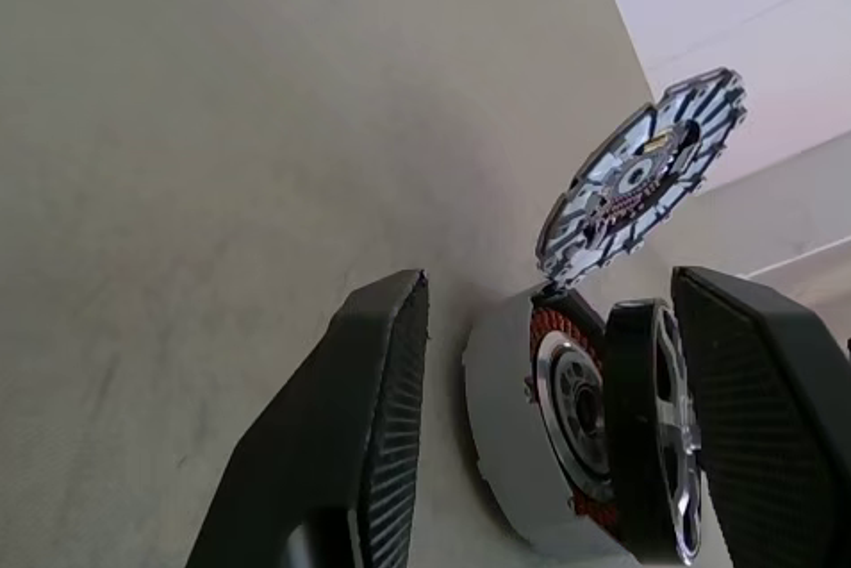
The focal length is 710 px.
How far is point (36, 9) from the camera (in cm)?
14.0
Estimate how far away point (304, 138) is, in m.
0.198
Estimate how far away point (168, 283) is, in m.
0.141
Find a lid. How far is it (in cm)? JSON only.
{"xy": [693, 127], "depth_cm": 22.7}
